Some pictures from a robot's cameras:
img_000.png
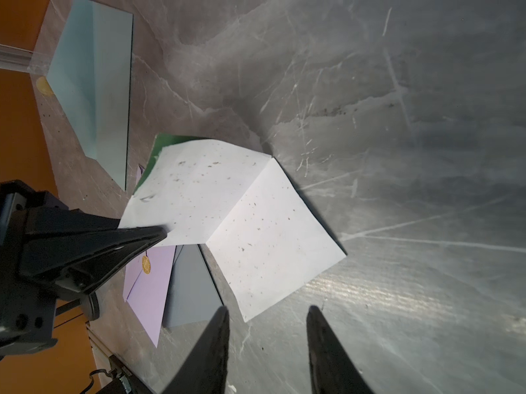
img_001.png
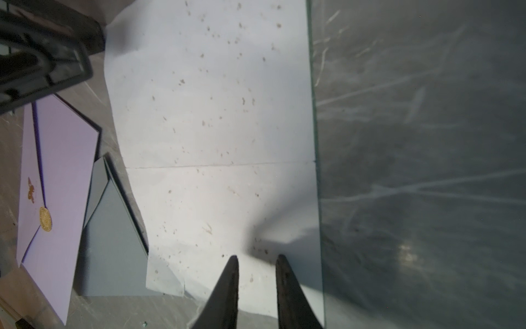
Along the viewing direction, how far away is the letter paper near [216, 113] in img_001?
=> 9.5 centimeters.
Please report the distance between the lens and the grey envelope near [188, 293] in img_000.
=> 28.2 centimeters.
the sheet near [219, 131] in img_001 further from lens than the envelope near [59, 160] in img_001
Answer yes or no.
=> No.
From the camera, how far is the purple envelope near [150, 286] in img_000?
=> 31.7 centimeters.
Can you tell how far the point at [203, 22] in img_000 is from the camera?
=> 19.2 centimeters.
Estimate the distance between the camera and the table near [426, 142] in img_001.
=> 6.5 centimeters.
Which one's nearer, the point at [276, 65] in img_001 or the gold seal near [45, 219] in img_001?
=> The point at [276, 65] in img_001.
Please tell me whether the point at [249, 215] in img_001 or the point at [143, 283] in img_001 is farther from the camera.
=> The point at [143, 283] in img_001.
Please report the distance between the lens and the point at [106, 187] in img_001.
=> 14.8 centimeters.
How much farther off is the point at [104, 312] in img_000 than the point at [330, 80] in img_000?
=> 41.6 centimeters.
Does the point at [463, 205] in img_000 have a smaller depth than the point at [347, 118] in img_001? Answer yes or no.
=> No.
